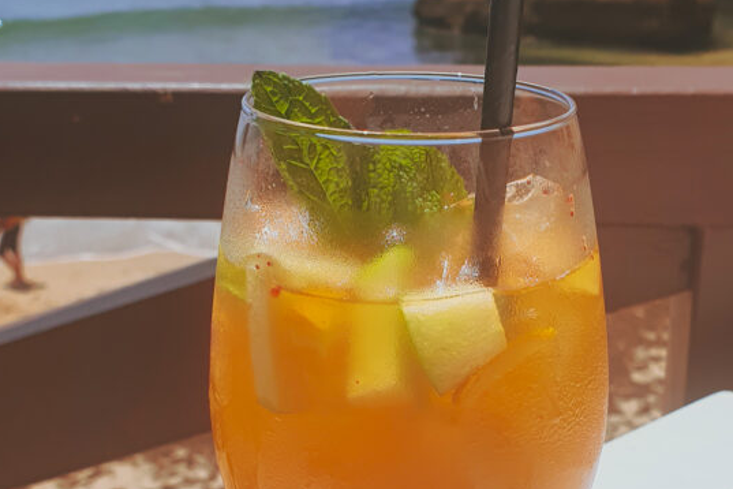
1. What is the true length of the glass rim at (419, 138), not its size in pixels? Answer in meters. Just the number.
0.069
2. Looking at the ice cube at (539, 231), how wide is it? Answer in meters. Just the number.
0.023
